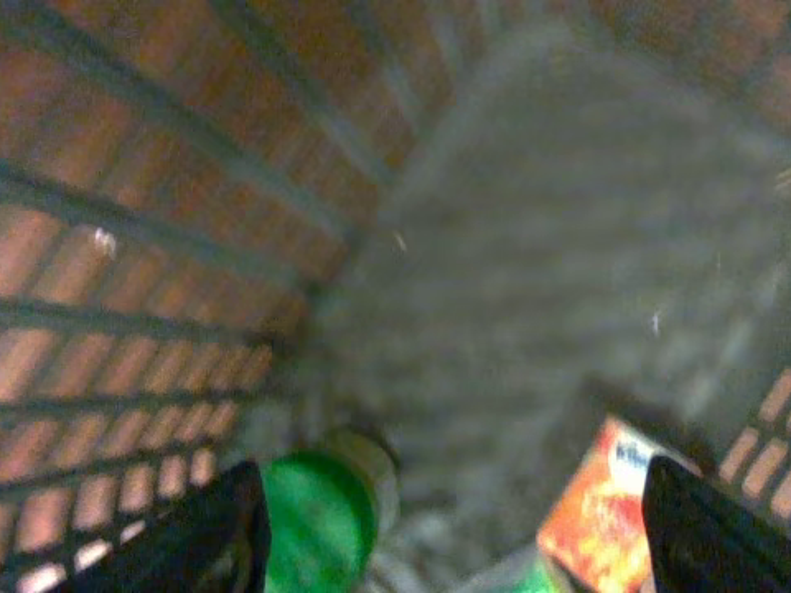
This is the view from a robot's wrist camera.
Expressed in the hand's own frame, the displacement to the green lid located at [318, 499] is 2.3 inches to the left, 4.1 inches down and 3.7 inches forward.
